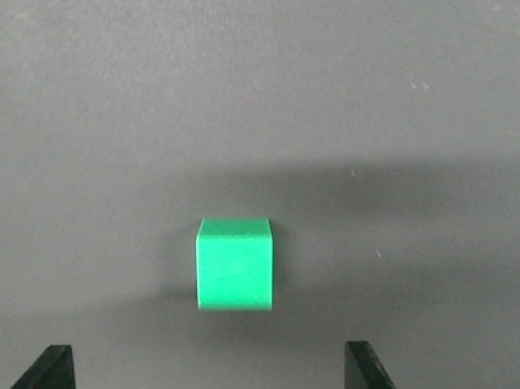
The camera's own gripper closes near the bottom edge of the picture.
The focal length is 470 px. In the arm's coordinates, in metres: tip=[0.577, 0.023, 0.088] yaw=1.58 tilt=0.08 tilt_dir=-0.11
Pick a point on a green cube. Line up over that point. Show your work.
Green cube: pixel (233, 247)
Where the gripper would land: (219, 314)
Error right in the image: about 0.007 m
Error up in the image: about 0.032 m
Image right, in the arm's axes = (cos(yaw), sin(yaw)) = (cos(1.58), sin(1.58)) = (-0.009, 1.000)
Image up, in the arm's axes = (-sin(yaw), cos(yaw)) = (-1.000, -0.009)
Move = error right * image right + error up * image up = 0.007 * (-0.009, 1.000) + 0.032 * (-1.000, -0.009) = (-0.032, 0.007) m
New position = tip + move = (0.577, 0.023) + (-0.032, 0.007) = (0.545, 0.030) m
Length of the move = sqrt((-0.032)^2 + 0.007^2) = 0.033 m
Lined up already (within 0.02 m)? 0.033 >= 0.02, so no
